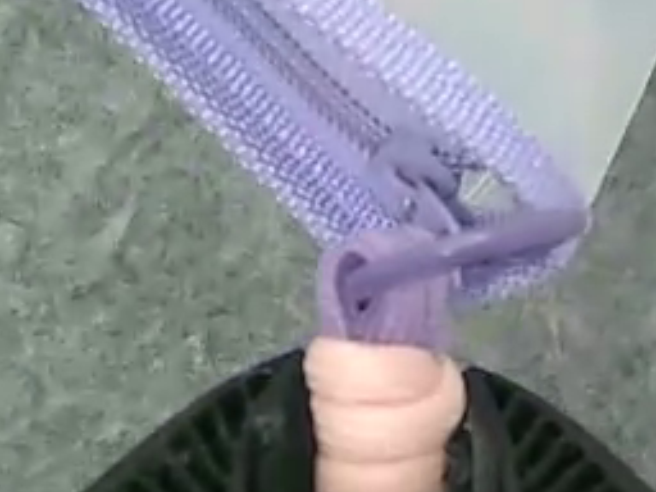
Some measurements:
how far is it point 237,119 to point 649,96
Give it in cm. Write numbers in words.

Twenty centimetres.

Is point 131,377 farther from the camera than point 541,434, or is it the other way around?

Point 131,377.

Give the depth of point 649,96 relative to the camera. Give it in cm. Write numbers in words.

Thirty-two centimetres.

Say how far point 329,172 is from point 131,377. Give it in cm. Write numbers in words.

Fifteen centimetres.

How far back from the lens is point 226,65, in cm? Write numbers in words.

Fifteen centimetres.

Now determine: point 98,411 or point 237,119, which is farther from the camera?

Point 98,411.

